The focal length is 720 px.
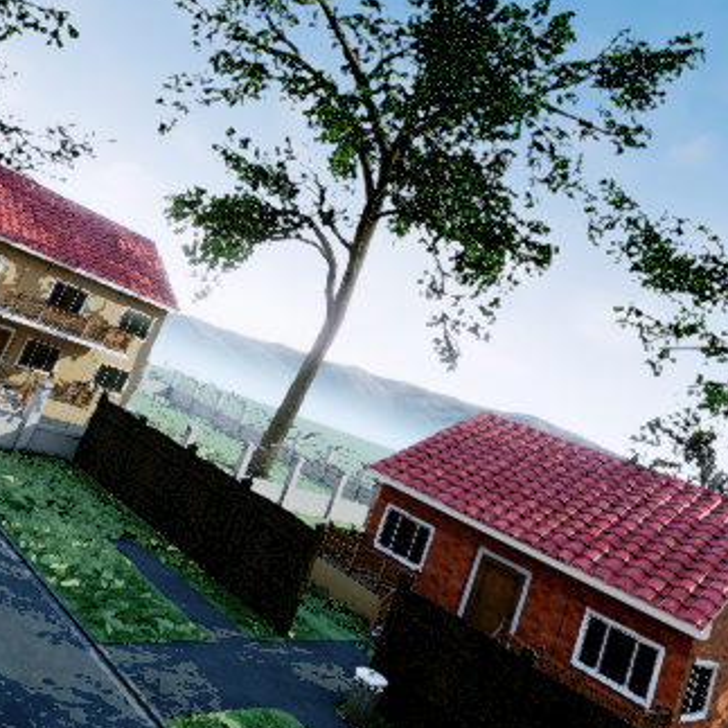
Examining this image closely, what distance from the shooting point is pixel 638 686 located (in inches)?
758

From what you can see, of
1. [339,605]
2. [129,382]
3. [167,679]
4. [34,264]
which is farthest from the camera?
[129,382]

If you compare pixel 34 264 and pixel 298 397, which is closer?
pixel 34 264

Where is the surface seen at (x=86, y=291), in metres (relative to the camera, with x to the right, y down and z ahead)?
(-13.66, -3.70, 34.83)

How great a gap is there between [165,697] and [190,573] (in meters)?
6.47

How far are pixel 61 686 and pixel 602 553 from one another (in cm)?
1386

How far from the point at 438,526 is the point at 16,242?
21902 millimetres

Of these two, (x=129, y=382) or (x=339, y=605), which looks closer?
(x=339, y=605)

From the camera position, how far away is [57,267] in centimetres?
3344

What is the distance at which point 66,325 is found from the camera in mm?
34626

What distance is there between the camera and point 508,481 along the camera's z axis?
24257 millimetres

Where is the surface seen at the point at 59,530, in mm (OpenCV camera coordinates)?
(-7606, 3971, 18678)

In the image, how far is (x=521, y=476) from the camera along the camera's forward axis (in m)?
24.3

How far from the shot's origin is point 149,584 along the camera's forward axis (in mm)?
17812

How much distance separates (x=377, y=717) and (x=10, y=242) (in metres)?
25.2

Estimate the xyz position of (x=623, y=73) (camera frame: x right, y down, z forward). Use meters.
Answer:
(14.93, -16.86, 39.85)

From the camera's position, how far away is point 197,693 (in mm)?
13849

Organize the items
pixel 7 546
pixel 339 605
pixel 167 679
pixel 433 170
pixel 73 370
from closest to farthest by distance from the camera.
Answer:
pixel 167 679 < pixel 7 546 < pixel 339 605 < pixel 73 370 < pixel 433 170

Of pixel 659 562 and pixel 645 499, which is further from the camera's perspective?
pixel 645 499

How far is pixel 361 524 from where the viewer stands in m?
38.2

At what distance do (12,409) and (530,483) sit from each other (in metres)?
21.4

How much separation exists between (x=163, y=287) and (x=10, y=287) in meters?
8.25

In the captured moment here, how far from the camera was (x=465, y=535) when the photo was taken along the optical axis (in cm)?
2300
